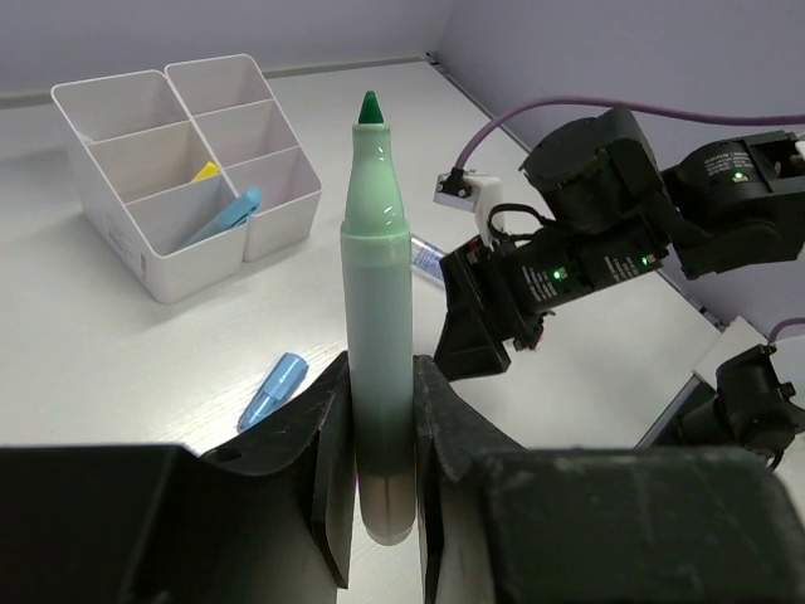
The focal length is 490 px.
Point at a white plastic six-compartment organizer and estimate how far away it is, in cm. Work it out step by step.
Position in the image: (164, 112)
Edge pixels: (83, 210), (282, 111)
Size in pixels = sqrt((282 - 83)^2 + (210 - 111)^2) = 222 px
True size ≈ 21.6 cm
Distance = focal length * true size / size in pixels = 490 * 21.6 / 222 = 47.7 cm
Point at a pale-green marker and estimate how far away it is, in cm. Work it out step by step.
Position in the image: (375, 233)
Edge pixels: (346, 318), (411, 317)
Size in pixels = sqrt((411 - 346)^2 + (318 - 317)^2) = 65 px
True size ≈ 1.4 cm
Distance = focal length * true size / size in pixels = 490 * 1.4 / 65 = 10.6 cm
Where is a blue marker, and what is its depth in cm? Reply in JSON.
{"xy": [289, 371], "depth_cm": 44.4}
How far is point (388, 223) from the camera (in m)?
0.097
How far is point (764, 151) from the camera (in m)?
0.311
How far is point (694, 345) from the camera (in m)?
0.688
